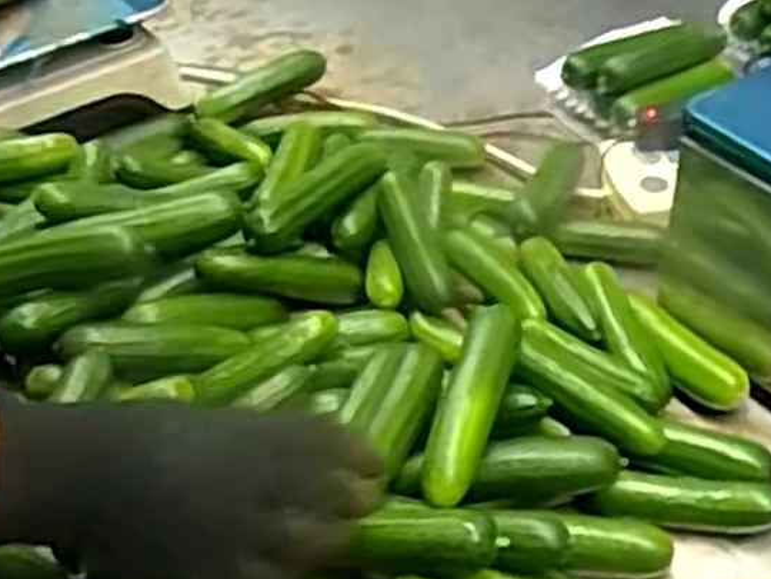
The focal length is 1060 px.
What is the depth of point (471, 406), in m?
0.570
